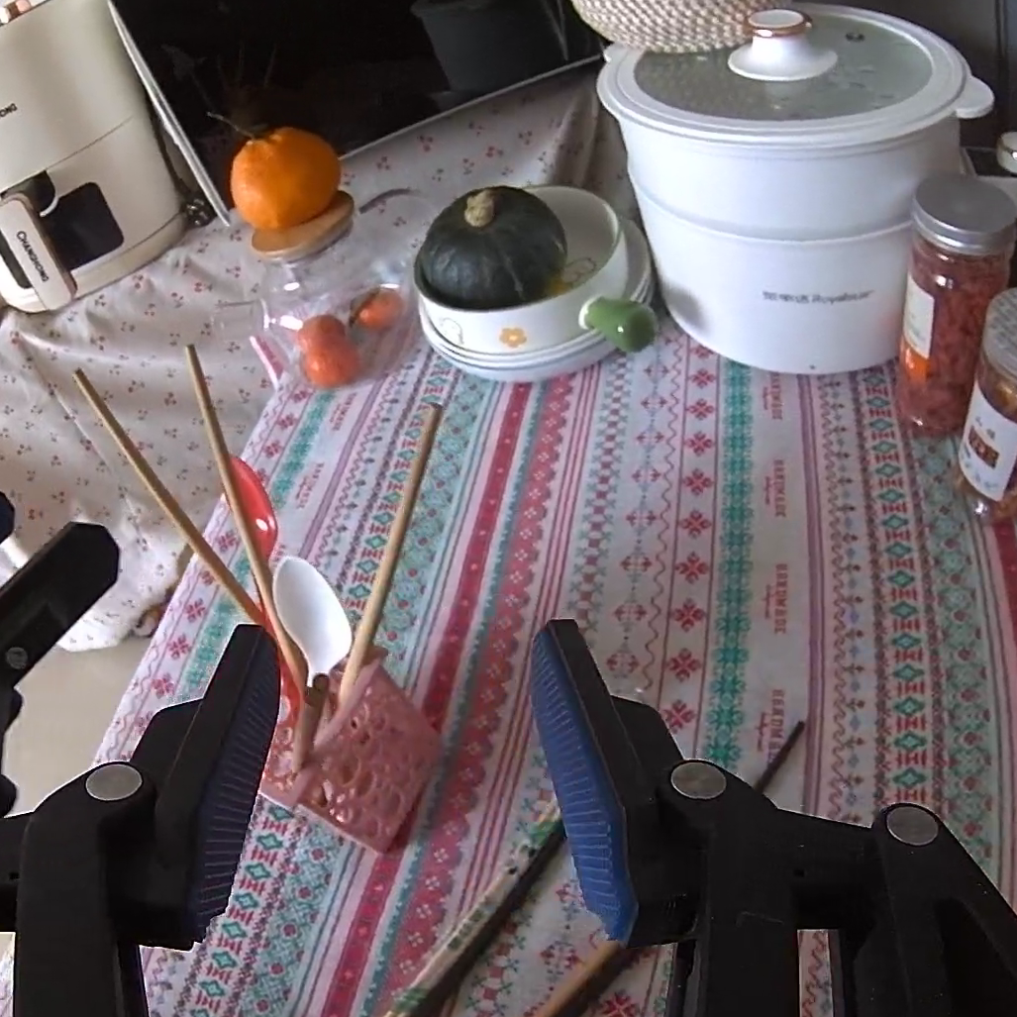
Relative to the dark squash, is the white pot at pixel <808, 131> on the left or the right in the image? Right.
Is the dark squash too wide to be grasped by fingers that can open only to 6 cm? Yes.
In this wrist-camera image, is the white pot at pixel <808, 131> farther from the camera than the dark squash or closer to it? Closer.
